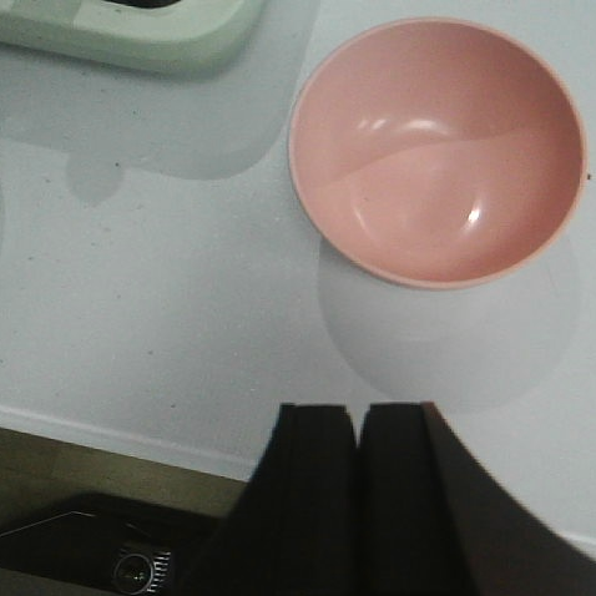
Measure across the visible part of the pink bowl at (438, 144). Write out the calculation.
Physical size ≈ 12.8 cm
Edge pixels: (335, 51), (536, 252)
Apparent size = √((536 − 335)² + (252 − 51)²) = 284 px
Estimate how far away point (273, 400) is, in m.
0.297
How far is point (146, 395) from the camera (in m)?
0.298
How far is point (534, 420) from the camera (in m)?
0.294
